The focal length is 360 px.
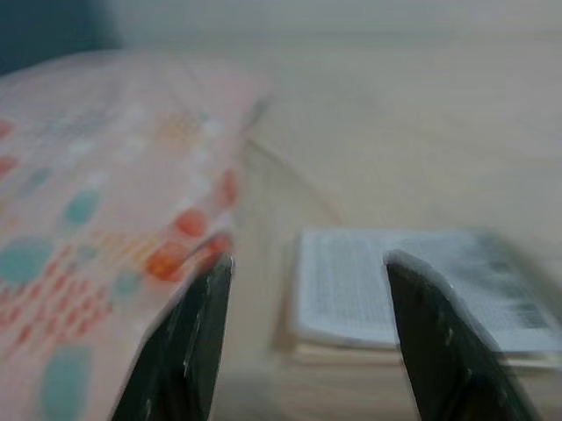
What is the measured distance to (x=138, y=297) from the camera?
234 mm

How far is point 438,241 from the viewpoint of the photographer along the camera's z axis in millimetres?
380

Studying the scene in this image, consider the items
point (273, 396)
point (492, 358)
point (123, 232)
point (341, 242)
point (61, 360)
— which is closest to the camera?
point (492, 358)

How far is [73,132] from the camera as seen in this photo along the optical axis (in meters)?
0.312

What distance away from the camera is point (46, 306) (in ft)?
0.677

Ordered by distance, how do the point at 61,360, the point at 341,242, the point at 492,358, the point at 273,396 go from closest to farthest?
1. the point at 492,358
2. the point at 61,360
3. the point at 273,396
4. the point at 341,242

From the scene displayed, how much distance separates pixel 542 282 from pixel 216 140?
352mm

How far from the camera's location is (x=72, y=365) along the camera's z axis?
7.82 inches

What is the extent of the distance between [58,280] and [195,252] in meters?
0.093

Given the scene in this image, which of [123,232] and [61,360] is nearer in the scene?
[61,360]

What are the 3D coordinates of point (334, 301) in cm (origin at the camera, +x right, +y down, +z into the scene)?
(4.5, 8.4, 32.6)

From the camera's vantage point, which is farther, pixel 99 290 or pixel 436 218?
pixel 436 218

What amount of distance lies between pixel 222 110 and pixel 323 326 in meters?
0.289

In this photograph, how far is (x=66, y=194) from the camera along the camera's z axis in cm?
25.5

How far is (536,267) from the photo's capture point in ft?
1.154

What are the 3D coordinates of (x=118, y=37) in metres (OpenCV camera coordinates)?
(-0.428, -0.442, 0.917)

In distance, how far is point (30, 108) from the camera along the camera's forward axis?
35.0 centimetres

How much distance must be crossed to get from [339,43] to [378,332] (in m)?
0.783

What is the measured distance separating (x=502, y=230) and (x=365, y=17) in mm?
733

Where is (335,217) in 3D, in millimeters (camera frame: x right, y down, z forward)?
(59, 10, 412)

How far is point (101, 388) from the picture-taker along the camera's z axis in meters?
0.200

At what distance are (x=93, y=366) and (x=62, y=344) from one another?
0.021 m
